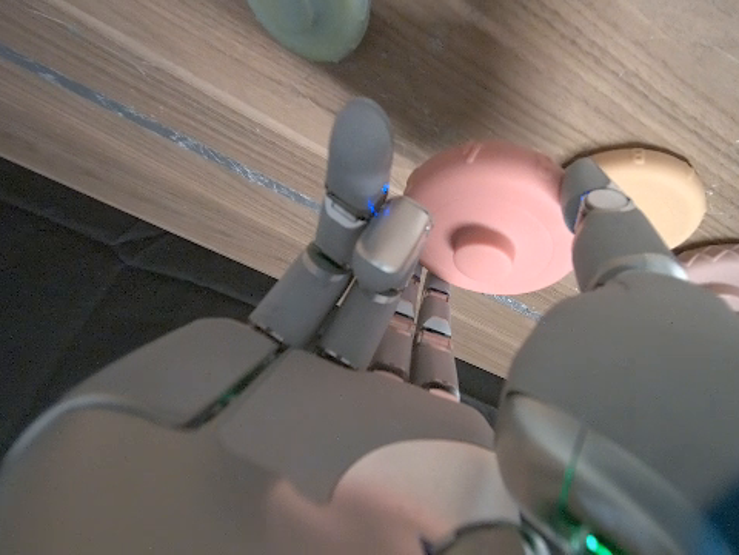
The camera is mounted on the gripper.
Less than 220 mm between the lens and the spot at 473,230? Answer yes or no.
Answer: Yes.
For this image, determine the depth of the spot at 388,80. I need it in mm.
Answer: 204
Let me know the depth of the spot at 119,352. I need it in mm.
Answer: 503
